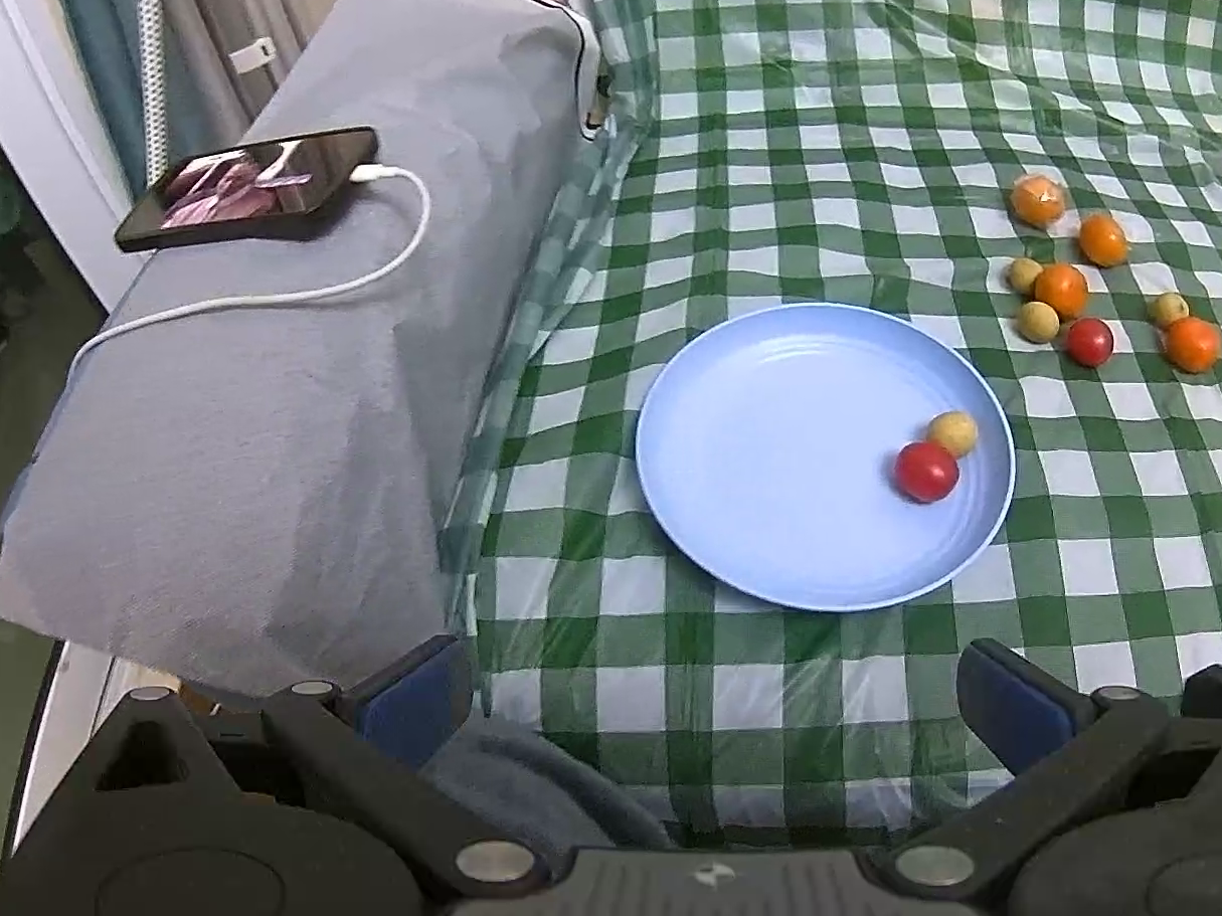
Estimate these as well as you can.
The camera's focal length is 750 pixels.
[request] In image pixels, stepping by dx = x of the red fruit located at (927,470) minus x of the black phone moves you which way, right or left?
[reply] Right
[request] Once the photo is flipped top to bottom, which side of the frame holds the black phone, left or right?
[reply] Left
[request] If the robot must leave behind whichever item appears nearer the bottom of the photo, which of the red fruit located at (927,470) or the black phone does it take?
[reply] The black phone
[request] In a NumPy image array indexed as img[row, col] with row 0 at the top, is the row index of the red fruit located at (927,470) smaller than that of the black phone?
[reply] No
